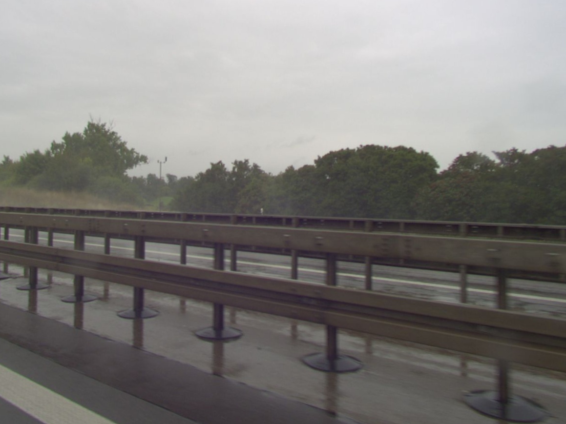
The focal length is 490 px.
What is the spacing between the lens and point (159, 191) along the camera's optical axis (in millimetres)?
43012

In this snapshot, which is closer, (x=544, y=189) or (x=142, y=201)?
(x=544, y=189)

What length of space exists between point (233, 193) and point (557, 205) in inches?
788

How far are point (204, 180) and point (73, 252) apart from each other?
85.9 feet

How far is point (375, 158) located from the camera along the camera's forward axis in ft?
100.0

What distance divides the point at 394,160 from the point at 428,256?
27249 mm

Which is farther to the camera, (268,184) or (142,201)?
(142,201)

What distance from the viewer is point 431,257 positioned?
3.67 meters

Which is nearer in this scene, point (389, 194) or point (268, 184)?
point (389, 194)

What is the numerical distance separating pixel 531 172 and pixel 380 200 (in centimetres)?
764

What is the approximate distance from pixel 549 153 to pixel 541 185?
71.7 inches

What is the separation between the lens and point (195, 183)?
37.6m

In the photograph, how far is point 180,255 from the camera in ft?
41.9

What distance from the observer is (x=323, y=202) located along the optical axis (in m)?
31.6

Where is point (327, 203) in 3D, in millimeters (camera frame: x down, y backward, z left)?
(-544, -30608, -2641)

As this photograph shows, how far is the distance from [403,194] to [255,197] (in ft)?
34.4

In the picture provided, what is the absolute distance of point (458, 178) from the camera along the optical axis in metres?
27.7

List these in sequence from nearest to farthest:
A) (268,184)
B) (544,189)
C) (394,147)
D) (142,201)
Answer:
(544,189) < (394,147) < (268,184) < (142,201)

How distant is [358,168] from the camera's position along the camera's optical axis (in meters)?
30.1

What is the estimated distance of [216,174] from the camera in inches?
1428

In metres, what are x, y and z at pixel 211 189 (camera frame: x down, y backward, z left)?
(-1.67, -36.22, 5.43)

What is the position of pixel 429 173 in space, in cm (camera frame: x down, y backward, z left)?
(-221, -2978, -844)

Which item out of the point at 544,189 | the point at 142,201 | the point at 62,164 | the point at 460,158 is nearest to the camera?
the point at 544,189
